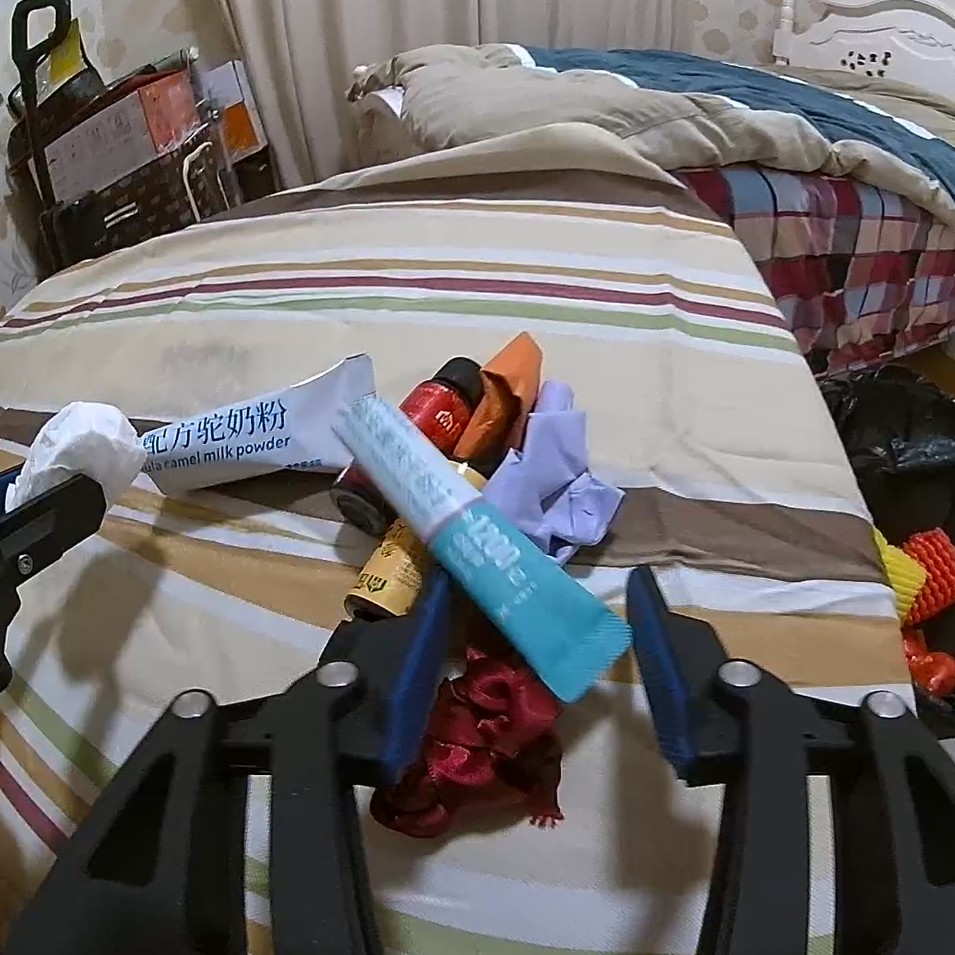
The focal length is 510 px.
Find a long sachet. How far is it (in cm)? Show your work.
Location: (524, 571)
Endpoints: (445, 568), (501, 512)
Size in the image = √((501 - 445)² + (568 - 512)²) = 79 px
True size ≈ 1.9 cm
Depth = focal length × true size / size in the image = 510 × 1.9 / 79 = 12.3 cm
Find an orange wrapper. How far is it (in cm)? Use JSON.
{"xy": [506, 383], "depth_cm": 15.0}
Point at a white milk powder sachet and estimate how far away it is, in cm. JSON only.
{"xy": [229, 441], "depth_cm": 14.8}
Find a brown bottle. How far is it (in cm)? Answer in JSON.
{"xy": [384, 571], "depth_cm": 12.2}
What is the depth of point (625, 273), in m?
0.257
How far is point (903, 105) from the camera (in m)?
1.095
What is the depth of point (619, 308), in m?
0.234
